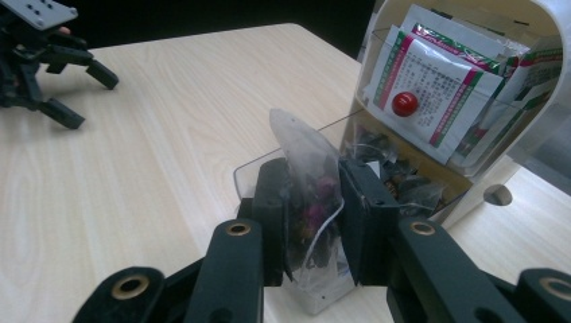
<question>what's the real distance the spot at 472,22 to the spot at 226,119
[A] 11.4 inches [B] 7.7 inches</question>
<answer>A</answer>
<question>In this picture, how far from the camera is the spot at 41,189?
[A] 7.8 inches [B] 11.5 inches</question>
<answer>B</answer>
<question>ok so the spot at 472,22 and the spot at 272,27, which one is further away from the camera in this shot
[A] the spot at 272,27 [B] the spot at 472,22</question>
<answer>A</answer>
